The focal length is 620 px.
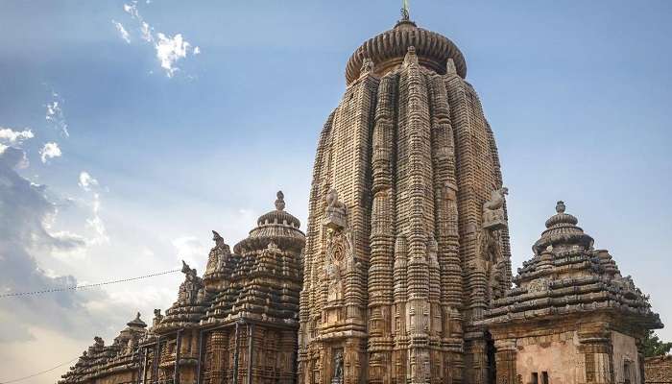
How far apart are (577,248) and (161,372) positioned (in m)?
21.6

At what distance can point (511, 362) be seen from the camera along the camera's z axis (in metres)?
20.2

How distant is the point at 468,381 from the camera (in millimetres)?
22578

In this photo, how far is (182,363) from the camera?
29.8 meters

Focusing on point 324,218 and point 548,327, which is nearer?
point 548,327

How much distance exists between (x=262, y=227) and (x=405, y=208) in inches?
577

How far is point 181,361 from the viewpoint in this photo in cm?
2983

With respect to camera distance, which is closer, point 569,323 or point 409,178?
point 569,323

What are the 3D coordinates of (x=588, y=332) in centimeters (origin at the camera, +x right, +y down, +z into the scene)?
(752, 418, 1842)

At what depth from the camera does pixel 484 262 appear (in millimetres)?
24641

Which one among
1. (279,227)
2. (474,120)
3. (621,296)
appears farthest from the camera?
(279,227)

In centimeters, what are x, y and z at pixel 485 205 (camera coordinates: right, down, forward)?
(622, 58, 2580)

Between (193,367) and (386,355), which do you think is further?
(193,367)

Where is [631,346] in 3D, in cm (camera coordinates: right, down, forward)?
(945, 493, 1983)

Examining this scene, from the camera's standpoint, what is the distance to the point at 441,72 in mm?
30734

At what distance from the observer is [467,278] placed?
954 inches

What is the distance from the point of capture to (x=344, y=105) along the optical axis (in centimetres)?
2884

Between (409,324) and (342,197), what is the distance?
6596 millimetres

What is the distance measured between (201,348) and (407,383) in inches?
478

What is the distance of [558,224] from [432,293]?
7398 mm

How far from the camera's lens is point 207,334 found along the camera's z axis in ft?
99.5

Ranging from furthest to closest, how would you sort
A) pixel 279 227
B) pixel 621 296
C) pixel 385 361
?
pixel 279 227
pixel 385 361
pixel 621 296

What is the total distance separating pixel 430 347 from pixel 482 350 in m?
2.08
